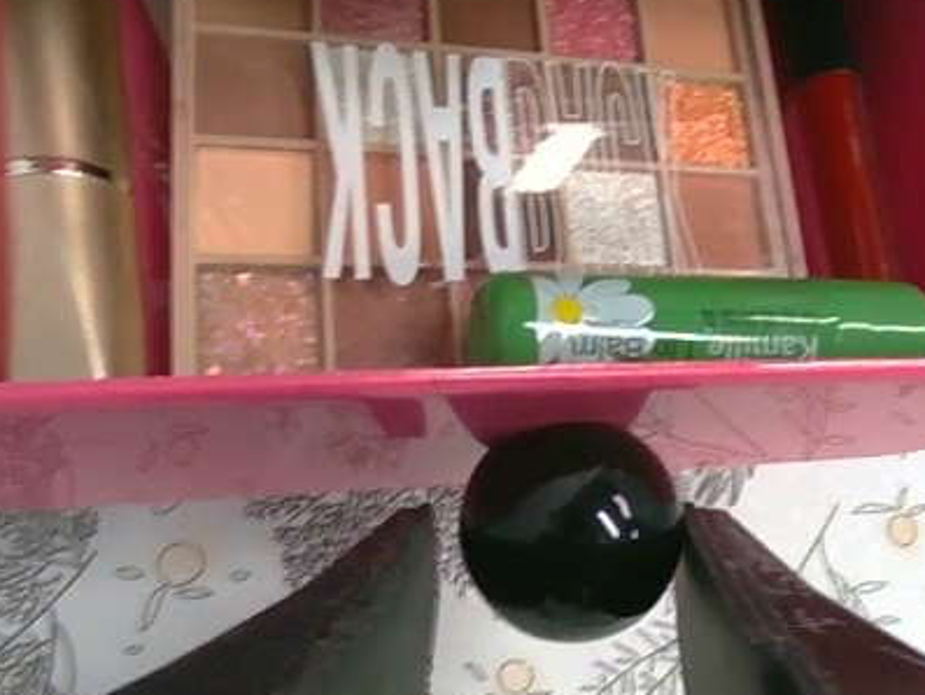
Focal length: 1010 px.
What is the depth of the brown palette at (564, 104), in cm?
17.5
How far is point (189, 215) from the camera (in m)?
0.141
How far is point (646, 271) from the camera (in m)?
0.165
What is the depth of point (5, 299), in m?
0.127
